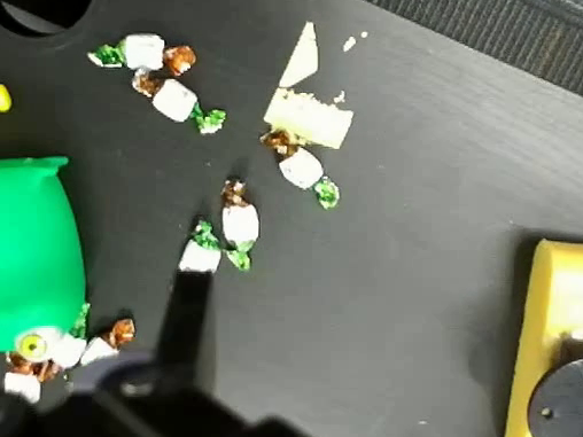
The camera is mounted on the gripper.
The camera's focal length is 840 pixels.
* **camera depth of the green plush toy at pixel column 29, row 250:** 48.3 cm
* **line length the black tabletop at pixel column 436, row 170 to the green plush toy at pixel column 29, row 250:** 24.8 cm
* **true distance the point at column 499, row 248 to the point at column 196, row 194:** 19.4 cm
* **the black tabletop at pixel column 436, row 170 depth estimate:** 52.2 cm
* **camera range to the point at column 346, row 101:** 51.1 cm
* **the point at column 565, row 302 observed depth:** 49.1 cm
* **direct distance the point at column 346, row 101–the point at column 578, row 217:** 16.4 cm
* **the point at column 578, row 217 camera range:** 52.8 cm
